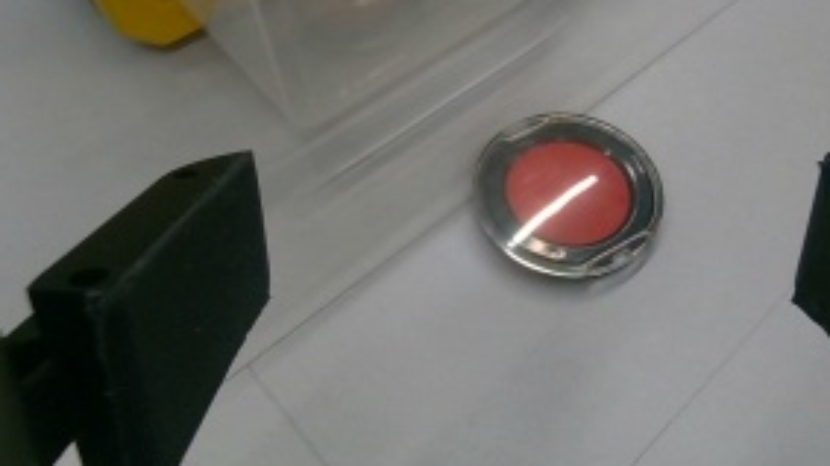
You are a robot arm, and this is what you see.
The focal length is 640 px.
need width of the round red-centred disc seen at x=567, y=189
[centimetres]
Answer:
4.0 centimetres
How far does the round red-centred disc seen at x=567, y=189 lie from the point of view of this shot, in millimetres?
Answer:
208 millimetres
